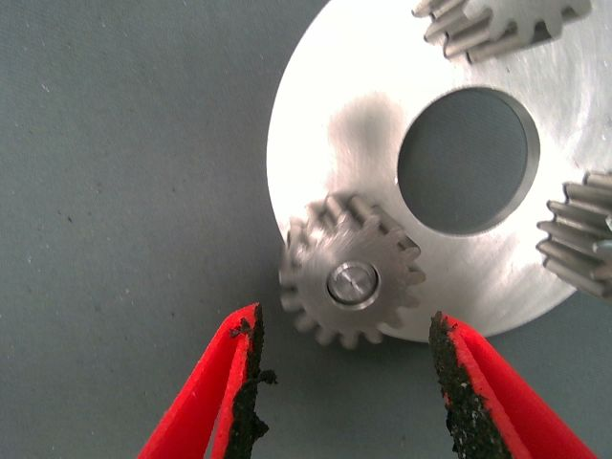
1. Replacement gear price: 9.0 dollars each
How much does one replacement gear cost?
9.0 dollars
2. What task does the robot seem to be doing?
It seems to be picking up a gear from the round plate or placing one on it.
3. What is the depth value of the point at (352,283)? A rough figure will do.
10 centimeters.
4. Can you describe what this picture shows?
A round silver metal plate with a hole in its middle and metal gears on it lies on a dark grey surface, with two red and black gripper fingers at the bottom edge.
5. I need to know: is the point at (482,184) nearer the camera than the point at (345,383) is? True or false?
True.
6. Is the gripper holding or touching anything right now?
It doesn't appear to be holding anything; its fingers are open near a metal gear.
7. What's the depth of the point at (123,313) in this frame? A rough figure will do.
15 centimeters.
